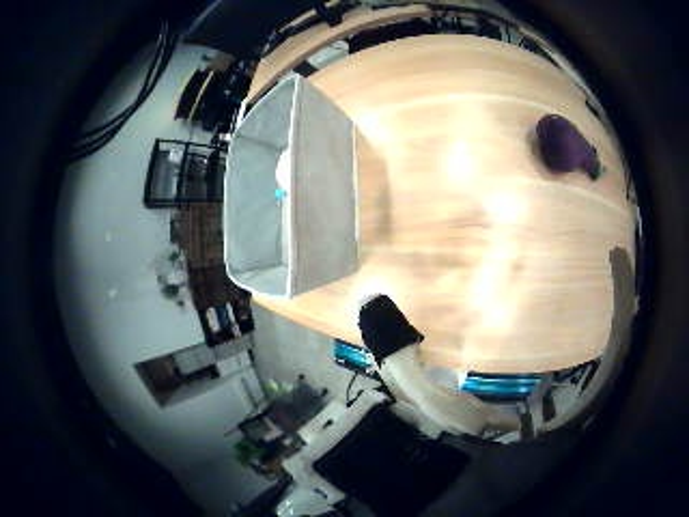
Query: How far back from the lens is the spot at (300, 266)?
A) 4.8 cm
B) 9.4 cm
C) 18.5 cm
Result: C)
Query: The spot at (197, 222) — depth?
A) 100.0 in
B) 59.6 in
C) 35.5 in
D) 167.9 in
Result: B)
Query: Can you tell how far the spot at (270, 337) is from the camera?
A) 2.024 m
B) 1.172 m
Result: A)
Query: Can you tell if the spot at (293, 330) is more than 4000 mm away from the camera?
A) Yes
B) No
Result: B)
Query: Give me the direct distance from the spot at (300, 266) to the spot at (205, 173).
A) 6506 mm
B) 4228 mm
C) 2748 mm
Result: C)
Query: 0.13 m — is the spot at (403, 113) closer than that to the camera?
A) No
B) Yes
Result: A)
